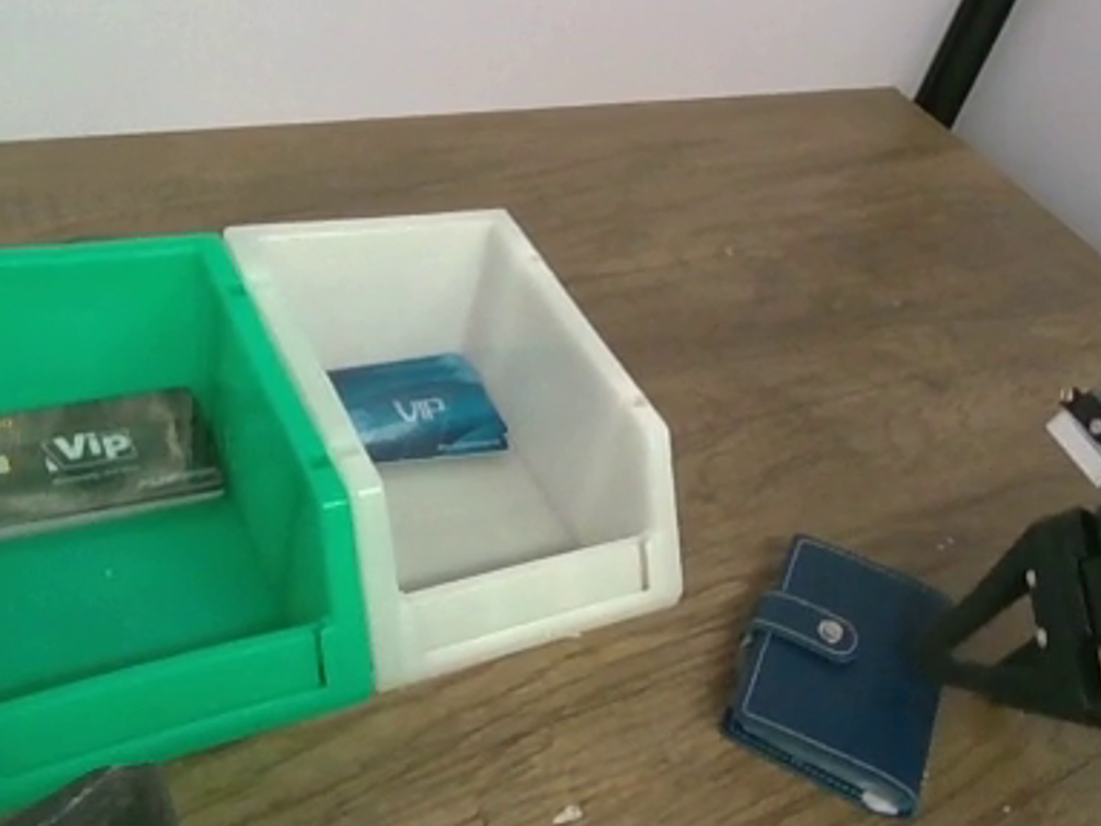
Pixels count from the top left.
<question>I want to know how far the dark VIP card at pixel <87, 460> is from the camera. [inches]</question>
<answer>16.2 in</answer>
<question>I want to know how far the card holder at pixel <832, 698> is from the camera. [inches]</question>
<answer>16.6 in</answer>
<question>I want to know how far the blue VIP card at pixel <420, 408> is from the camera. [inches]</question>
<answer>19.1 in</answer>
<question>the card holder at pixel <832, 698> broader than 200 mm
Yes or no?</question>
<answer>No</answer>
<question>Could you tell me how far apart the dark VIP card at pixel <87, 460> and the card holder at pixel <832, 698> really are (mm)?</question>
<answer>290 mm</answer>
